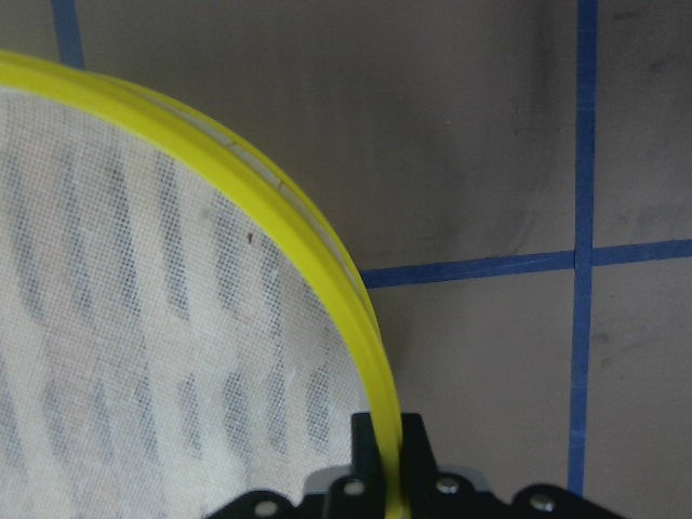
Looking at the spot at 607,93 and the spot at 404,494, what sits nearer the lens is the spot at 404,494.
Of the spot at 336,41 and the spot at 65,200, the more distant from the viewpoint is the spot at 336,41.
The depth of the spot at 5,254 is 14.5 centimeters.
From the camera's viewpoint, the farther of the spot at 328,24 and the spot at 181,364 is the spot at 328,24.
Going straight from the spot at 5,254 to the spot at 328,24 covers 16.3 centimeters.
